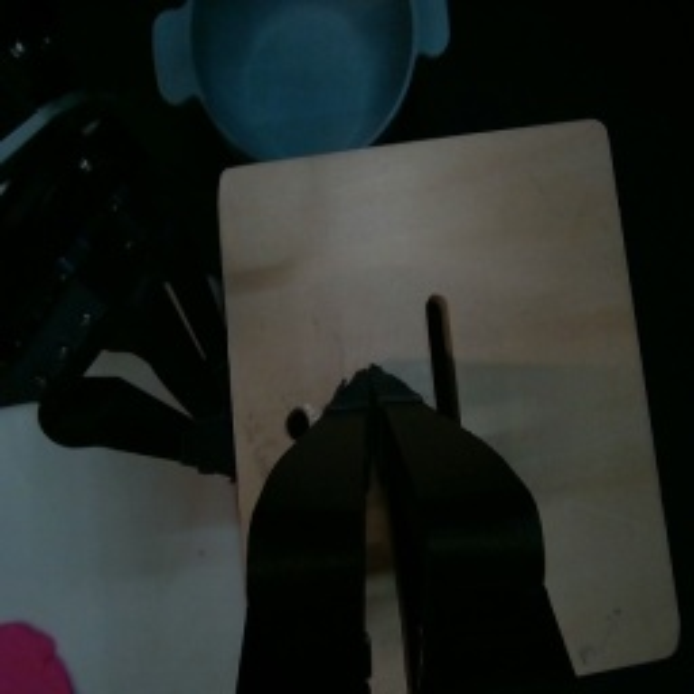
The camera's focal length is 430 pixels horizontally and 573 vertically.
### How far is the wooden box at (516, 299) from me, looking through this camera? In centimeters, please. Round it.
14 cm

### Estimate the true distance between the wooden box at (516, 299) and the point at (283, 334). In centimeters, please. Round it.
8 cm

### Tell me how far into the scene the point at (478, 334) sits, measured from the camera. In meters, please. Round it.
0.14 m

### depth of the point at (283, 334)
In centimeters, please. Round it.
14 cm

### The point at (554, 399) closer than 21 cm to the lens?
Yep

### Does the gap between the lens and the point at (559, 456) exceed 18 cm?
Nope

